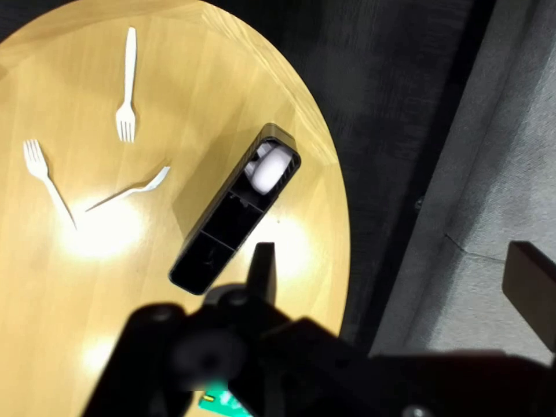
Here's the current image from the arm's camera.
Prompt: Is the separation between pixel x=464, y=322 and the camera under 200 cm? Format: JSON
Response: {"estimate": true}

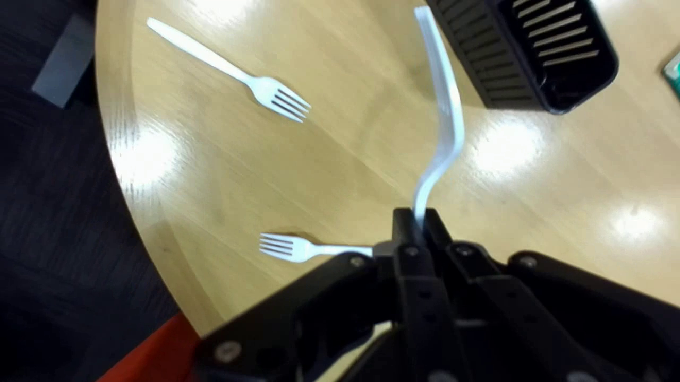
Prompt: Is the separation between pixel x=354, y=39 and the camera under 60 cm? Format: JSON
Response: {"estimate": true}

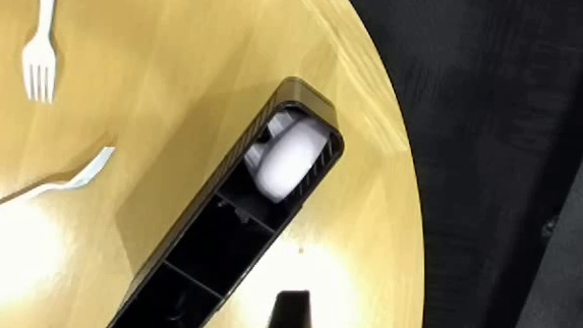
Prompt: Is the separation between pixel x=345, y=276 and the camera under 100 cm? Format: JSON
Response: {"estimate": true}

